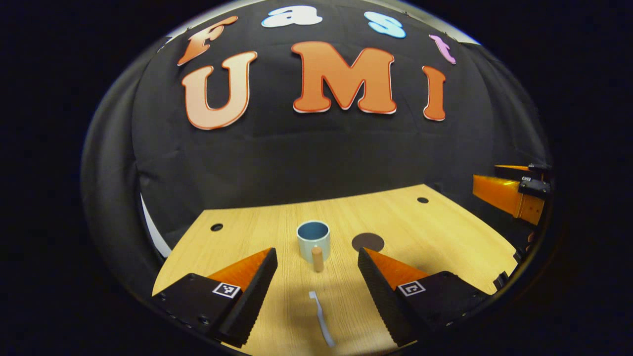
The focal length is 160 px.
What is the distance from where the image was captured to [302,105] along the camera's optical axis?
1.419ft

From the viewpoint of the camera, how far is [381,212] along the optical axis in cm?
53.8

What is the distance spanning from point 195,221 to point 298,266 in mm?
511

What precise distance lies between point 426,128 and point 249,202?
80.8 cm

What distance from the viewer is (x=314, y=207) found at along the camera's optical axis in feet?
2.001

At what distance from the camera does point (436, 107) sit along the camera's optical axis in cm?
45.0

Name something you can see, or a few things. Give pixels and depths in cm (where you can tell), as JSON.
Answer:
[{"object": "pale cup", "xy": [313, 241], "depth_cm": 30.9}, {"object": "white toothbrush", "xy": [321, 319]}, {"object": "wooden desktop", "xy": [425, 232], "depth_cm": 39.4}, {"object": "dark round coaster", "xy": [367, 242], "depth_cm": 40.7}]

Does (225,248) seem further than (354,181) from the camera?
No

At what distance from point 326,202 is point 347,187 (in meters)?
0.112

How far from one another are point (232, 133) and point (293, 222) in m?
0.405

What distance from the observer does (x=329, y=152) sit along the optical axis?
53.6cm

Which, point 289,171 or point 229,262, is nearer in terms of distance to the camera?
point 229,262

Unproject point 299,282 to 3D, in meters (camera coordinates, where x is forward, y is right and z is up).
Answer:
(0.289, -0.036, -0.261)

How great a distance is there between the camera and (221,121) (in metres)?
0.422

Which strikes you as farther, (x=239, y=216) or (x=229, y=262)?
(x=239, y=216)

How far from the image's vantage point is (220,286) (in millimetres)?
62

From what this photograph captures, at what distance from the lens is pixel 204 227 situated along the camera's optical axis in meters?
0.481

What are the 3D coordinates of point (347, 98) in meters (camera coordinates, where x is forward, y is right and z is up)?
(0.432, 0.100, 0.300)
